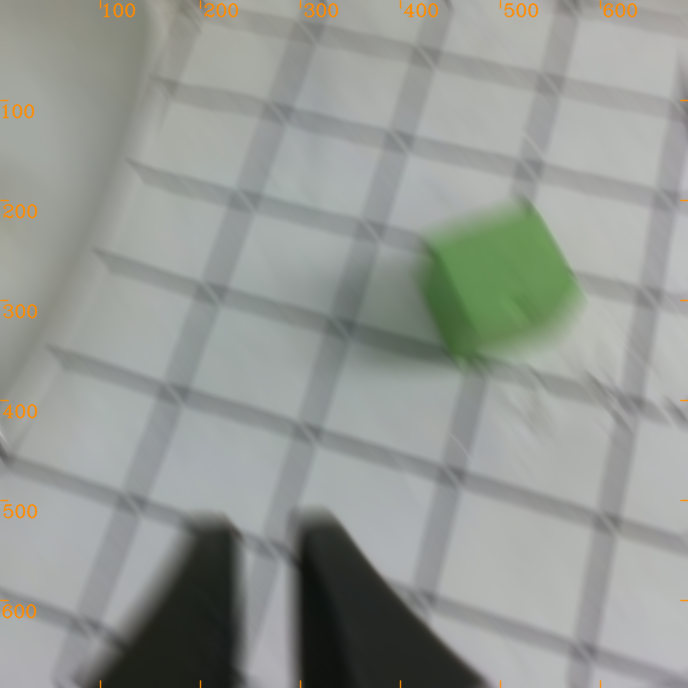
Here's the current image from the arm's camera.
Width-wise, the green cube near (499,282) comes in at 1.8 inches.
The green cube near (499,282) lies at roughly 10.4 inches from the camera.
